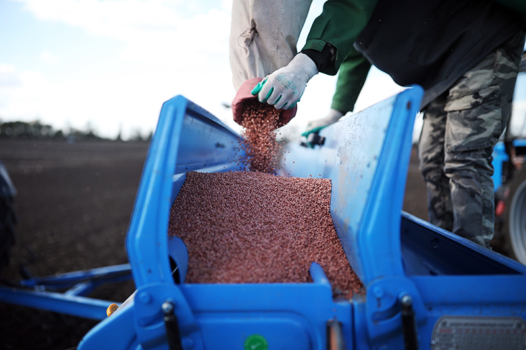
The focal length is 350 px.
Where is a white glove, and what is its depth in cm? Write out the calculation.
Location: (286, 83)
Edge pixels: (261, 102), (313, 62)
Apparent size = sqrt((313 - 261)^2 + (102 - 62)^2) = 66 px
Physical size: about 18.8 cm
Depth = focal length * physical size / apparent size = 350 * 18.8 / 66 = 99.7 cm
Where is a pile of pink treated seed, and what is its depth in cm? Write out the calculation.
Location: (259, 230)
Edge pixels: (171, 209), (342, 249)
Apparent size = sqrt((342 - 171)^2 + (249 - 209)^2) = 176 px
Physical size: about 41.6 cm
Depth = focal length * physical size / apparent size = 350 * 41.6 / 176 = 82.7 cm
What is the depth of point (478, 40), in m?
1.093
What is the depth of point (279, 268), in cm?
74.0
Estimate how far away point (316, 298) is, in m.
0.650
